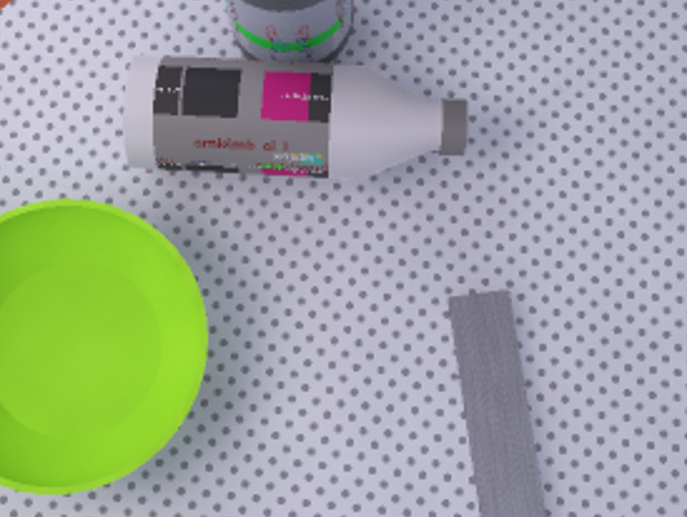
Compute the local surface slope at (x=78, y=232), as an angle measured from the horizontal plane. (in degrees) 48
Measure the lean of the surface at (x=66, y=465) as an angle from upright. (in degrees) 42
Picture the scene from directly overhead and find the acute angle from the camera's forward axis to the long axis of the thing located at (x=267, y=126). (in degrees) 86
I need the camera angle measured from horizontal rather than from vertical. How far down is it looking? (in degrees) 79
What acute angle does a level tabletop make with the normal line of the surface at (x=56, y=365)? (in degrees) 90
